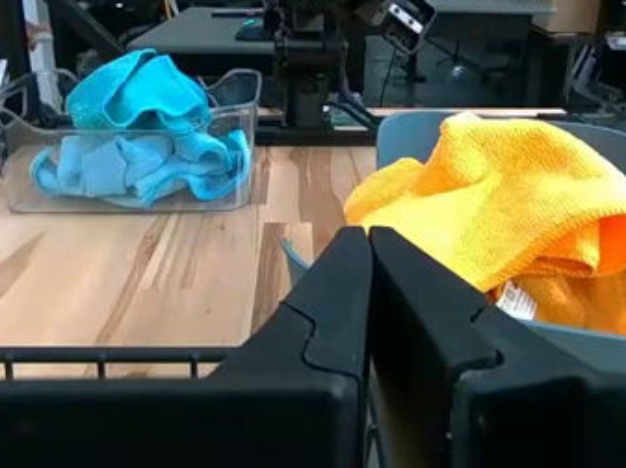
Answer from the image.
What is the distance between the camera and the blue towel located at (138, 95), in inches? 22.2 in
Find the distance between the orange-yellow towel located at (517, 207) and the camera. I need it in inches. 11.7 in
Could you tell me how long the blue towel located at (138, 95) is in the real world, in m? 0.122 m
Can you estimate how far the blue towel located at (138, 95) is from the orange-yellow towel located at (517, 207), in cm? 38.4 cm
